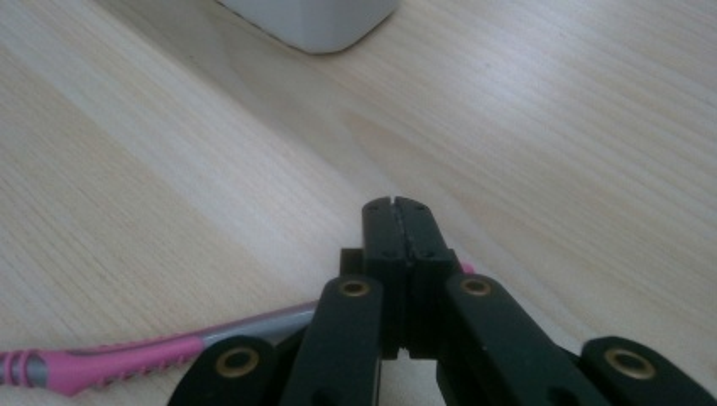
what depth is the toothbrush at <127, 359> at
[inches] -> About 3.9 in.
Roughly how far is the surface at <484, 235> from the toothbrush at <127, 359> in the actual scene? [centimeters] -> About 11.5 cm.
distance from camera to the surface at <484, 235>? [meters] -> About 0.127 m.
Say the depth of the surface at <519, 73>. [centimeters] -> About 16.3 cm.
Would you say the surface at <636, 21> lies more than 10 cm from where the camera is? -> Yes.
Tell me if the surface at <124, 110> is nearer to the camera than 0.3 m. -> Yes.
